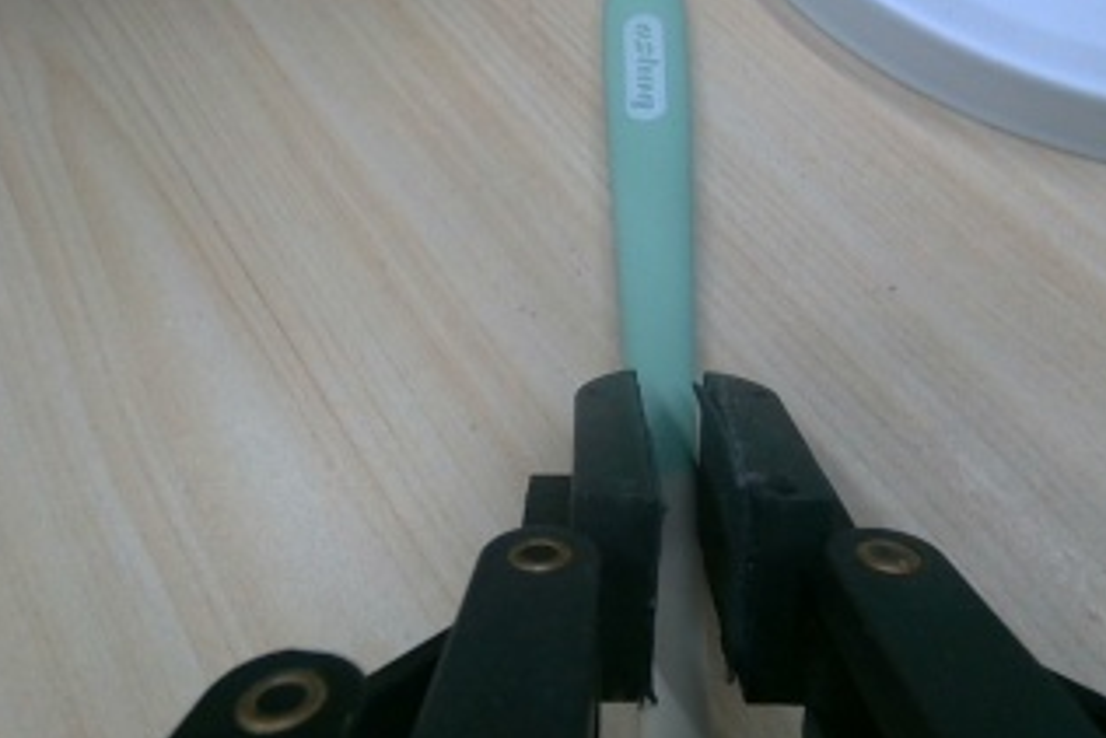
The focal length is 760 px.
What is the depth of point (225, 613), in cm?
11.4
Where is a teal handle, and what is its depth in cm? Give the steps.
Pixel: (649, 99)
Edge pixels: (615, 221), (692, 218)
Size in the image = √((692 − 615)² + (221 − 218)²) = 77 px
True size ≈ 1.3 cm
Distance from the camera = focal length × true size ÷ size in the image = 760 × 1.3 ÷ 77 = 12.8 cm
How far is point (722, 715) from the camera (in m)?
0.10
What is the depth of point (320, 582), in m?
0.12
